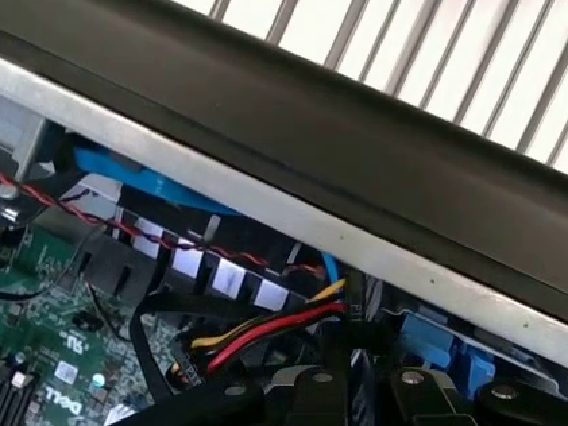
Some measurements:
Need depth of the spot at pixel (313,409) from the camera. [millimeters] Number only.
94
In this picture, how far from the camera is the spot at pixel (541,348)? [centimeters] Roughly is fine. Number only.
14
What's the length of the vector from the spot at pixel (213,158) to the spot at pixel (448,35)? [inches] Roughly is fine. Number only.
8
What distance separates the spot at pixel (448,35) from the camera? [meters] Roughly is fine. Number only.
0.31
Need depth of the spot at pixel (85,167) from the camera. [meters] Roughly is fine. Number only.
0.19
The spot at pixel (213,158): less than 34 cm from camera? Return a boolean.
True
